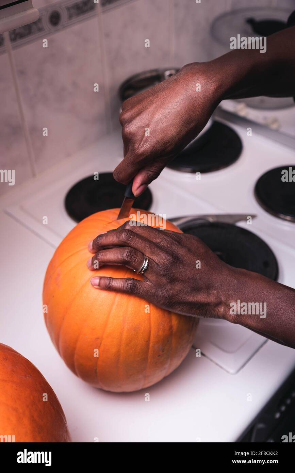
Q: What's the camera depth reading for the large orange pumpkin located at column 110, row 317?
[1] 54.6 inches
[2] 36.9 inches
[3] 24.9 inches
[4] 16.8 inches
A: [2] 36.9 inches
Q: Tell me: the point at column 237, row 347 or the point at column 117, row 329, which is nearer the camera?
[1] the point at column 117, row 329
[2] the point at column 237, row 347
A: [1] the point at column 117, row 329
Q: Could you estimate how far the carving knife located at column 127, row 202 is from the camera?
[1] 76.8 inches
[2] 39.8 inches
[3] 20.6 inches
[4] 148.3 inches
A: [2] 39.8 inches
